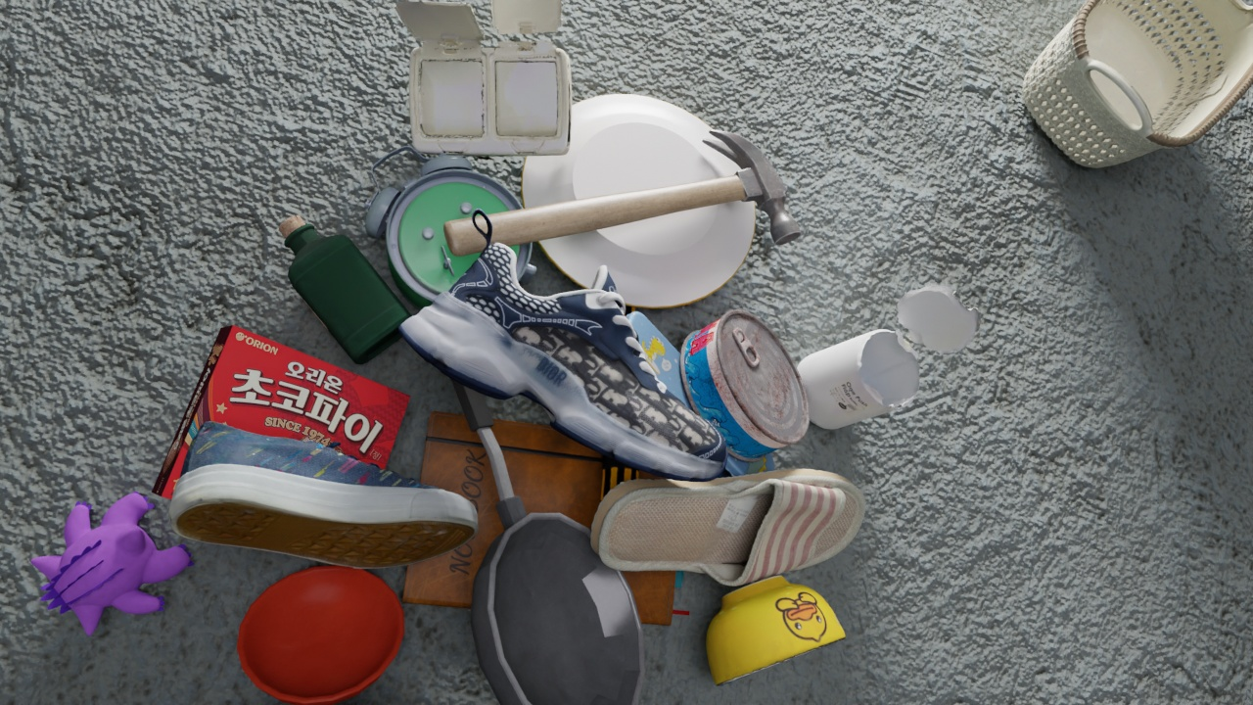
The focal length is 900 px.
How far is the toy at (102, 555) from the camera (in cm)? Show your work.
Opposite edges: (141, 494), (50, 608)
Real span across the view ≈ 11.1 cm
Apparent span = √((141 - 50)² + (608 - 494)²) = 146 px
Distance = focal length · real span / apparent span = 900 · 11.1 / 146 = 68.4 cm
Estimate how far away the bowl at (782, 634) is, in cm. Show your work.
Opposite edges: (706, 656), (832, 608)
Real span across the view ≈ 11.5 cm
Apparent span = √((832 - 706)² + (656 - 608)²) = 135 px
Distance = focal length · real span / apparent span = 900 · 11.5 / 135 = 76.7 cm
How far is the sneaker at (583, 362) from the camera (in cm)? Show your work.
Opposite edges: (411, 317), (724, 470)
Real span across the view ≈ 26.8 cm
Apparent span = √((724 - 411)² + (470 - 317)²) = 348 px
Distance = focal length · real span / apparent span = 900 · 26.8 / 348 = 69.3 cm
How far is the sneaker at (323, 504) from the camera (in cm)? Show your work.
Opposite edges: (181, 475), (475, 533)
Real span across the view ≈ 22.8 cm
Apparent span = √((475 - 181)² + (533 - 475)²) = 300 px
Distance = focal length · real span / apparent span = 900 · 22.8 / 300 = 68.4 cm
